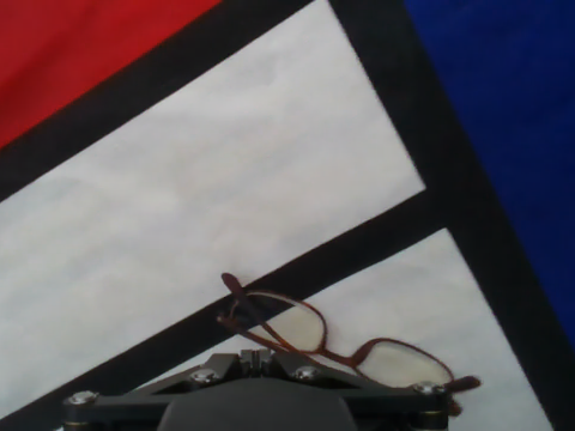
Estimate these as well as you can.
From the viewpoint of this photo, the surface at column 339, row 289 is 27 cm away.
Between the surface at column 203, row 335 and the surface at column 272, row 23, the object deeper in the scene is the surface at column 203, row 335.
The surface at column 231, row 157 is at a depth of 25 cm.
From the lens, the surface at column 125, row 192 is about 26 cm away.
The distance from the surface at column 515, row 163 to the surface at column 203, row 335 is 17 cm.
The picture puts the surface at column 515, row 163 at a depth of 25 cm.
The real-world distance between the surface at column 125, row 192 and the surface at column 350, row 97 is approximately 12 cm.
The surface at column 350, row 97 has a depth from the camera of 24 cm.
